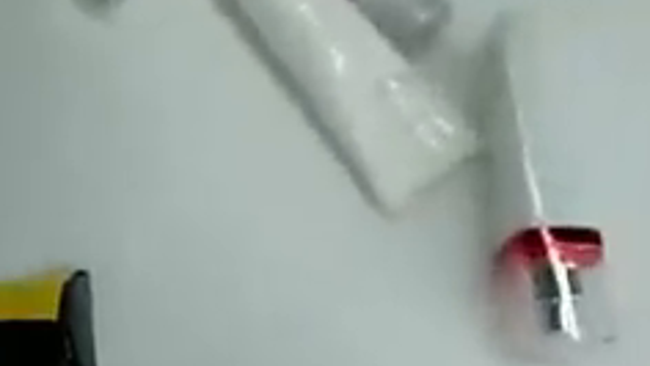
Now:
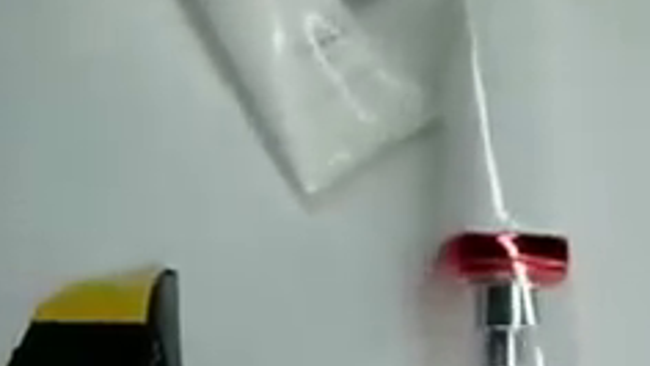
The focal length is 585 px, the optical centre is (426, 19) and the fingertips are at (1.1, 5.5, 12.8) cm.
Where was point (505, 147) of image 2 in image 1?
[545, 166]
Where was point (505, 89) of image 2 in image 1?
[547, 119]
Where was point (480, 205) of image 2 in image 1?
[524, 211]
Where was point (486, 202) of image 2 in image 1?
[529, 209]
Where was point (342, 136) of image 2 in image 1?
[415, 164]
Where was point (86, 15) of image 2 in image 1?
[172, 68]
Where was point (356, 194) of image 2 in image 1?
[426, 208]
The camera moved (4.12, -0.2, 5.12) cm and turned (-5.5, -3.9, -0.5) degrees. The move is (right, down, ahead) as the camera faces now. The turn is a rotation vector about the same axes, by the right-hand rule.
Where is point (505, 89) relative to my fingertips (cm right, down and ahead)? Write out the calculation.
Match in image 1: (547, 119)
Lens distortion: small
Corrected for the turn = (547, 119) rotated by (5.5, 3.9, 0.5) degrees = (587, 64)
Shift in x = 587 - 505 = 82 px
Pixels from centre = 587 - 426 = 161 px
Depth = (focal length * move right - pixels from centre * move ahead) / shift = (585 * 4.12 - 161 * 5.12) / 82 = (2410.2 - 824.32) / 82 = 1585.88 / 82 = 19.3 cm
Right of the camera = (x - centre x) * depth / focal length = (505 - 426) * 19.3 / 585 = 2.6 cm
Down from the camera = (y - centre y) * depth / focal length = (89 - 19) * 19.3 / 585 = 2.3 cm
Offset = (right, down, depth) - fingertips = (2.6, 2.3, 19.3) - (1.1, 5.5, 12.8) = (1.5, -3.2, 6.5) cm
Between the fingers? no
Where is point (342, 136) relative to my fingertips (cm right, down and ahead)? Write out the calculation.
Match in image 1: (415, 164)
Lens distortion: small
Corrected for the turn = (415, 164) rotated by (5.5, 3.9, 0.5) degrees = (454, 106)
Shift in x = 454 - 342 = 112 px
Pixels from centre = 454 - 426 = 28 px
Depth = (focal length * move right - pixels from centre * move ahead) / shift = (585 * 4.12 - 28 * 5.12) / 112 = (2410.2 - 143.36) / 112 = 2266.84 / 112 = 20.2 cm
Right of the camera: about -3.0 cm
Down from the camera: about 4.2 cm
Offset = (right, down, depth) - fingertips = (-3.0, 4.2, 20.2) - (1.1, 5.5, 12.8) = (-4.1, -1.3, 7.4) cm
Between the fingers? no
